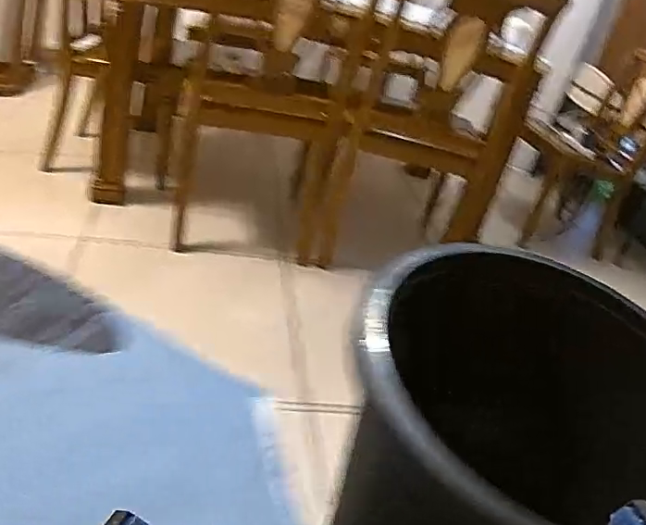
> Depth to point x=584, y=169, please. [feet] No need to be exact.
7 feet
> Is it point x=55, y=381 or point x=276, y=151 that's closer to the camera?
point x=55, y=381
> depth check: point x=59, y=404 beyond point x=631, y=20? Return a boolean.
false
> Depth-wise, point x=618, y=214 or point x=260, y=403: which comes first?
point x=260, y=403
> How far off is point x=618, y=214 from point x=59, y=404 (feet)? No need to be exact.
9 feet
